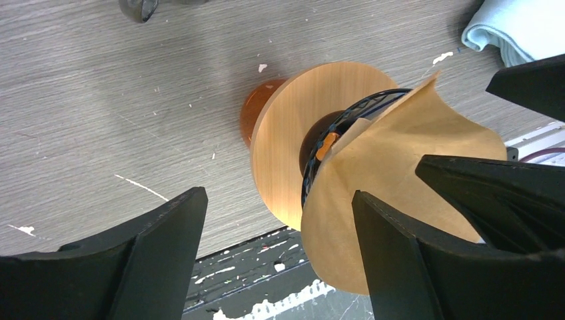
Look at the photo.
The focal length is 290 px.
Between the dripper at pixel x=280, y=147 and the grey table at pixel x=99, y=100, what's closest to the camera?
Of the dripper at pixel x=280, y=147 and the grey table at pixel x=99, y=100, the lower depth value goes to the dripper.

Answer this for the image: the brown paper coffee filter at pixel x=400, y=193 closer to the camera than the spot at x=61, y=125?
yep

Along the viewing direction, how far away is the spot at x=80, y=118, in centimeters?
The camera sees the spot at x=80, y=118 at a depth of 26.2 cm.

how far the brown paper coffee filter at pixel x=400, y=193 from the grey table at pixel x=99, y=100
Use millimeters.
The distance separating the brown paper coffee filter at pixel x=400, y=193 and the grey table at pixel x=99, y=100 is roughly 267 mm.

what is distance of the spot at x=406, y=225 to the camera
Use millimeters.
Relative to the camera, the spot at x=406, y=225 sits at a depth of 94 mm.

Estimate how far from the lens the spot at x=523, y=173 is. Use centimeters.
The spot at x=523, y=173 lies at roughly 9.2 cm from the camera.

